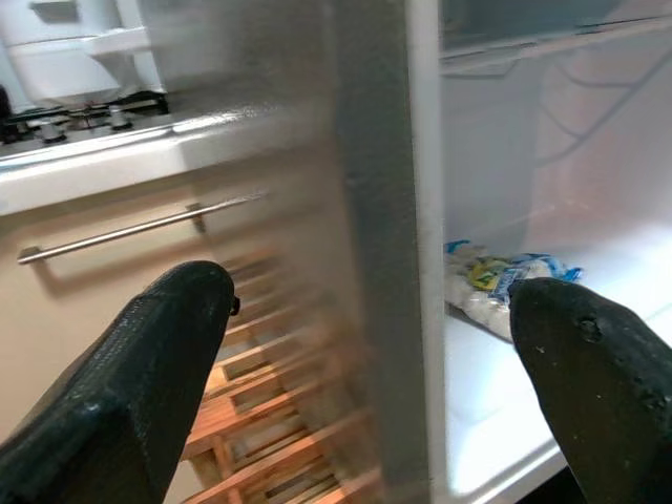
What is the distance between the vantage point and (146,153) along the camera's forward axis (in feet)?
1.587

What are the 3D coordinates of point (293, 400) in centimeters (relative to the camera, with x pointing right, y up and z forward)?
(-3.3, -12.1, 33.4)

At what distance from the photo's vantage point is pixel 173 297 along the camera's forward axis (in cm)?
7.6

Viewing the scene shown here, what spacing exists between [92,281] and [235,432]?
292mm

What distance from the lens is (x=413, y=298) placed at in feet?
0.469

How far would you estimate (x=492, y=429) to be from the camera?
245mm

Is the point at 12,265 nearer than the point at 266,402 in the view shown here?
No

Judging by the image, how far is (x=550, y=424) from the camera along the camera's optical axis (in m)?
0.083

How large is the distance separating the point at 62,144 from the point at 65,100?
34.1cm

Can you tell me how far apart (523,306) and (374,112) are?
6.6 centimetres

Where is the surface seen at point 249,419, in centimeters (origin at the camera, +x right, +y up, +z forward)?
(-6.6, -13.4, 32.7)

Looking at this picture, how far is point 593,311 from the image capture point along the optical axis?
0.074 metres

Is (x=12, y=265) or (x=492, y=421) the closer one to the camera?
(x=492, y=421)

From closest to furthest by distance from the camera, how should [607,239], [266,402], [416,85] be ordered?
[416,85] → [266,402] → [607,239]

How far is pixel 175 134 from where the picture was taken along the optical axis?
0.495m

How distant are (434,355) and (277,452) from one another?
0.212 m

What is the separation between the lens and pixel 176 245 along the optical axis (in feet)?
1.728

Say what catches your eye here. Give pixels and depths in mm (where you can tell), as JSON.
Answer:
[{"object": "shelf", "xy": [492, 378]}, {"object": "bag", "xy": [492, 289], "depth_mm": 330}]
